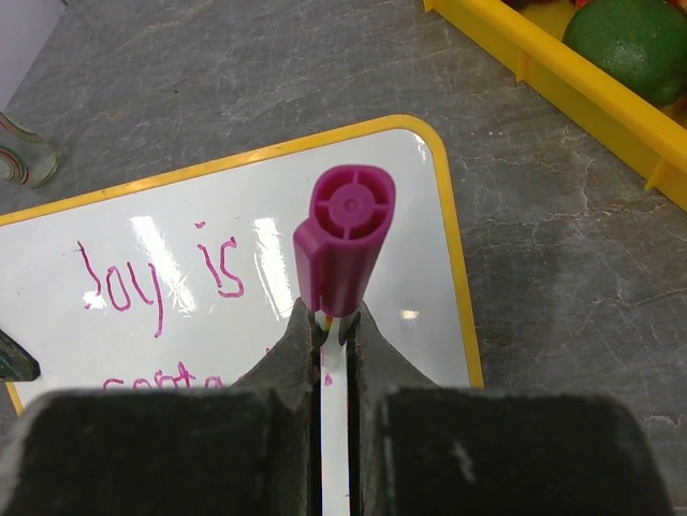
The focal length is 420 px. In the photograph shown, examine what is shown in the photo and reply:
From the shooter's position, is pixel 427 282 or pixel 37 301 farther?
pixel 37 301

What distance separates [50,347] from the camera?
0.259 m

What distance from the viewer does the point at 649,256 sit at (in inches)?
9.95

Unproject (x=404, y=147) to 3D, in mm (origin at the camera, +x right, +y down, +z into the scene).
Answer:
(26, -46, 176)

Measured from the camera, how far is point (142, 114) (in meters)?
0.494

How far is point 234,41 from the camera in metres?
0.485

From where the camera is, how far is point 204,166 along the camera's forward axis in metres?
0.203

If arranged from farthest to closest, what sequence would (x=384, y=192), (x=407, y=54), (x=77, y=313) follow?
(x=407, y=54), (x=77, y=313), (x=384, y=192)

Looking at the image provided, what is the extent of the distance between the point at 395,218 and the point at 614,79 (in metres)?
0.168

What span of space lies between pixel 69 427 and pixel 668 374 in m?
0.284

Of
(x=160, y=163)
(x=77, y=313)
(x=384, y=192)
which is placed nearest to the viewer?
(x=384, y=192)

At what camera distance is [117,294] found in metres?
0.235

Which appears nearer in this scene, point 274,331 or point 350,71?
point 274,331

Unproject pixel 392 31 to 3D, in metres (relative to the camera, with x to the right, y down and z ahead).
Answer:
(0.049, -0.218, 0.401)

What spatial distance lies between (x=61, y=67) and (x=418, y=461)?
776 mm

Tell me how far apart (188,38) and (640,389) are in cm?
57.9

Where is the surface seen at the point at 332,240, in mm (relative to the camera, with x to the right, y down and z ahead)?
(-1, -3, 61)

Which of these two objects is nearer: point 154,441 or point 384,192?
point 154,441

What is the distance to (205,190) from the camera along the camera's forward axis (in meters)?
0.205

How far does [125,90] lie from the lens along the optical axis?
1.727 feet

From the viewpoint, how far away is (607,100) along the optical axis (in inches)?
9.30

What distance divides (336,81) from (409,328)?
11.57 inches

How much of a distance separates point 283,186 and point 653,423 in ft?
0.755
